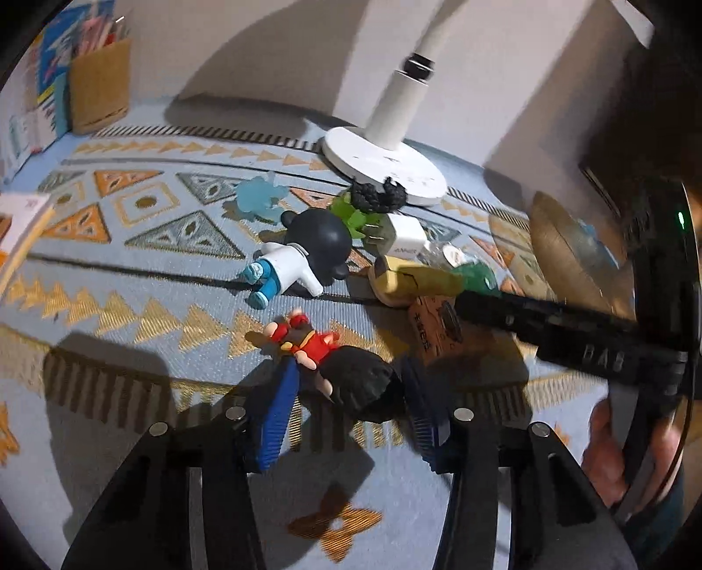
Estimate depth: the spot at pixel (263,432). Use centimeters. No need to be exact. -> 7
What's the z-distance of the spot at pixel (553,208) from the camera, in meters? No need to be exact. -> 0.33
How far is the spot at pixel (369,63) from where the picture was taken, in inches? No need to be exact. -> 10
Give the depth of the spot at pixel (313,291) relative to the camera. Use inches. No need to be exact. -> 6
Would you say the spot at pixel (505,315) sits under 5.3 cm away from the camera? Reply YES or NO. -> NO.
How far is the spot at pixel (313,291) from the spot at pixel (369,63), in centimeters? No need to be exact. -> 33
